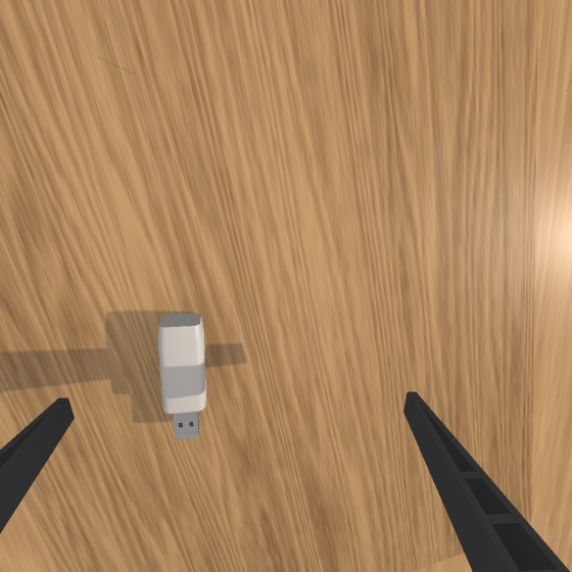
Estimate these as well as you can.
Prompt: What's the depth of pixel <112, 566> in this frame? Answer in a sentence.
Response: It's about 142 mm away.

Prompt: For pixel <539, 73> and pixel <63, 150>, whose distance to the camera is larger? Answer in a sentence.
Response: Pixel <539, 73> sits farther back.

Prompt: Need to know the nearer one: pixel <60, 285> or pixel <377, 516>. Tell me briefly.
Response: Closer: pixel <60, 285>

Prompt: What depth would a depth sensor at the camera report for the plug at <183, 371>? Answer in a sentence.
Response: I'd say 112 mm.

